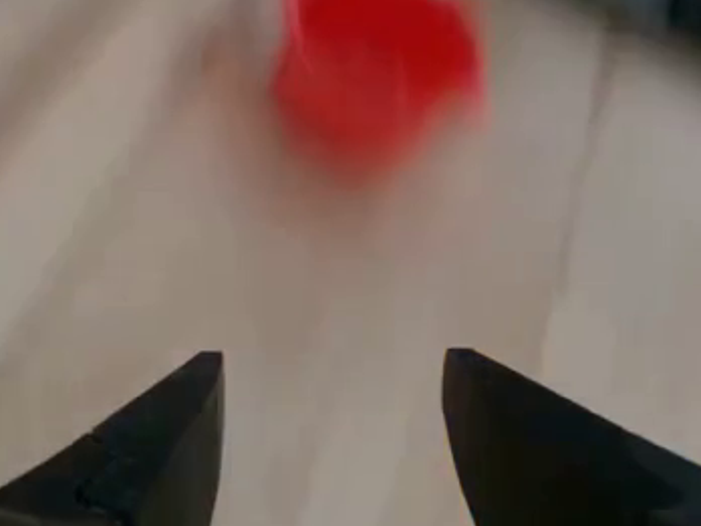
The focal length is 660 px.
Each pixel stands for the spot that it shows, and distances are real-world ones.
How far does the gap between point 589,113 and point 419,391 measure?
8.28 inches

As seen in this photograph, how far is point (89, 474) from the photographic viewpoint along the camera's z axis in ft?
0.20

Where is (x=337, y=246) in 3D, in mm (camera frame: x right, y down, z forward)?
(-7, -7, 282)

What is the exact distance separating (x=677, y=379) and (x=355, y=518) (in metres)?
0.18

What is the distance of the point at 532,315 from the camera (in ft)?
1.01

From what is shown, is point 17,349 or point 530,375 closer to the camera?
point 17,349

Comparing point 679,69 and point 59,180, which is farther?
point 679,69

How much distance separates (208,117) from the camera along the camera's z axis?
285 mm

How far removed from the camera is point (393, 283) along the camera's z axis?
0.28 metres

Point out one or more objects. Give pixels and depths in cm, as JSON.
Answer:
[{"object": "red cup", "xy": [367, 37], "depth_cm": 31.1}]

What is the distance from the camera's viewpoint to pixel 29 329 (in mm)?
217

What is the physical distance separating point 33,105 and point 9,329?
9.8 cm

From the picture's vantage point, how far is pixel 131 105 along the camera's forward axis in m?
0.27

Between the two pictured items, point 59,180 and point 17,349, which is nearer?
point 17,349

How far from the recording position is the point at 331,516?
0.23m

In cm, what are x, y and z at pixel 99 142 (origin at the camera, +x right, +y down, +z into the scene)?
(-10.4, -5.0, 25.9)

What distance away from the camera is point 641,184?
1.236 feet

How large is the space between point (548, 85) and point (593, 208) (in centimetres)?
7.9
